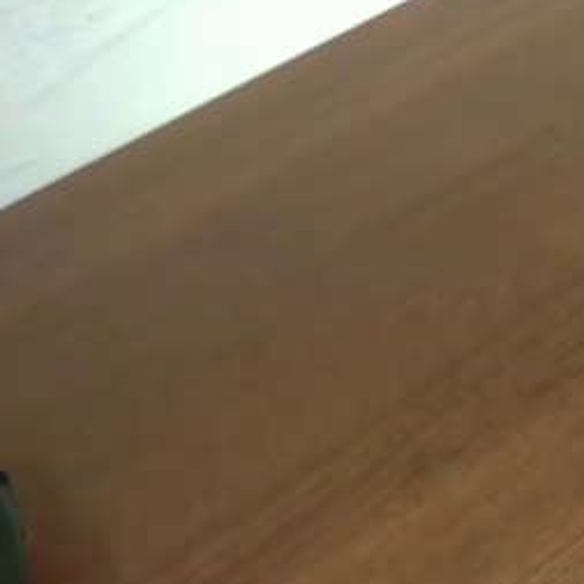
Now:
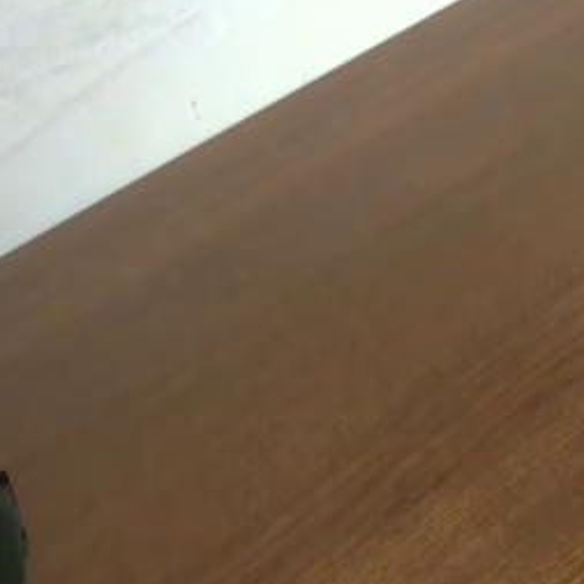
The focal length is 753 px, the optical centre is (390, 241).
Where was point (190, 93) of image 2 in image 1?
[217, 44]
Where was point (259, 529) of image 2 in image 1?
[294, 483]
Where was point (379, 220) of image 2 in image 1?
[402, 195]
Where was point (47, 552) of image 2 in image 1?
[100, 489]
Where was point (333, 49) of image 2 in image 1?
[357, 7]
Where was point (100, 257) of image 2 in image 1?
[130, 205]
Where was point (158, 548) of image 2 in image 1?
[202, 493]
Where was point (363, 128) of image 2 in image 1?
[386, 95]
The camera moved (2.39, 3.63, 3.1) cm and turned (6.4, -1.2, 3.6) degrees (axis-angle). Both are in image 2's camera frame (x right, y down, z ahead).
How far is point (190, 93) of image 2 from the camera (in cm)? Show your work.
Same point in image 1: (217, 44)
Lens distortion: small
With the camera's turn undone = (217, 44) rotated by (-6.4, 1.2, -3.6) degrees = (228, 143)
Parallax in y = 143 - 93 = 50 px
Pixels from centre = 143 - 241 = -98 px
Depth = (focal length * move down - pixels from centre * move ahead) / parallax = (753 * 3.63 - (-98) * 3.1) / 50 = (2733.39 - (-303.8)) / 50 = 3037.19 / 50 = 60.7 cm
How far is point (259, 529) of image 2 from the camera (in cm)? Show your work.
Same point in image 1: (294, 483)
Lens distortion: small
With the camera's turn undone = (294, 483) rotated by (-6.4, 1.2, -3.6) degrees = (325, 584)
Parallax in x = 325 - 259 = 66 px
Pixels from centre = 325 - 390 = -65 px
Depth = (focal length * move right - pixels from centre * move ahead) / parallax = (753 * 2.39 - (-65) * 3.1) / 66 = (1799.67 - (-201.5)) / 66 = 2001.17 / 66 = 30.3 cm
